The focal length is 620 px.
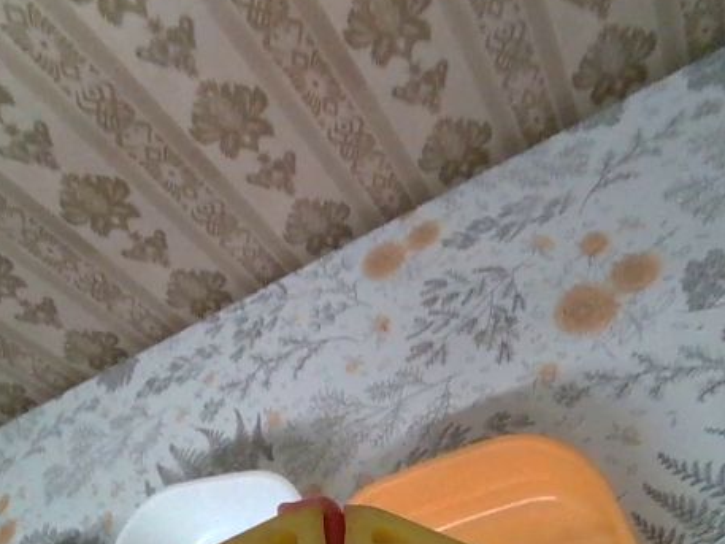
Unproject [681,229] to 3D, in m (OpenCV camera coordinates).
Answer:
(0.216, -0.029, 0.433)

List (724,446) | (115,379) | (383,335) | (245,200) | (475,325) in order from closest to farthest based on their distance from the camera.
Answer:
(724,446), (475,325), (383,335), (245,200), (115,379)

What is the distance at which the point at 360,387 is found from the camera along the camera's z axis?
1.574ft

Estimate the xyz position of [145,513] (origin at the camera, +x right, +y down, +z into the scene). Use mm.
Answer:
(-156, 173, 427)

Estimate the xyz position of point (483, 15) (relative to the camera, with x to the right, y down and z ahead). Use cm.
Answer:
(8.8, -18.9, 47.2)

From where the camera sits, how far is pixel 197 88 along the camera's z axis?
1.535ft

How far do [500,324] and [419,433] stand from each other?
99 millimetres

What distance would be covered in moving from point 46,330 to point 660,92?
0.603 m

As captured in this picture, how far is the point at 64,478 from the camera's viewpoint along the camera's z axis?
58.0cm

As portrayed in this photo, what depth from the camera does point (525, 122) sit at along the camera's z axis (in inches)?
21.50

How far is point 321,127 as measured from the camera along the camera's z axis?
1.678 ft

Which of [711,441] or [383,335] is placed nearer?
[711,441]

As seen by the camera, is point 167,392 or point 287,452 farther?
point 167,392

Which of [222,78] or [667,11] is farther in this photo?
[667,11]

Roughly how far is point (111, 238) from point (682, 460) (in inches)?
18.56

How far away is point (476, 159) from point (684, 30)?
0.609 ft

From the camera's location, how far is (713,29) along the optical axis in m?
0.517

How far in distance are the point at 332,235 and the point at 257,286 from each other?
9.5 cm

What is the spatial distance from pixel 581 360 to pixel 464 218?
0.555 feet

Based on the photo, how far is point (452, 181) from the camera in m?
0.576

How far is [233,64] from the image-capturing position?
1.512 ft

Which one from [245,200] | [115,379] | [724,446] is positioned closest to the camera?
[724,446]

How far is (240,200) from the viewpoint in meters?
0.547
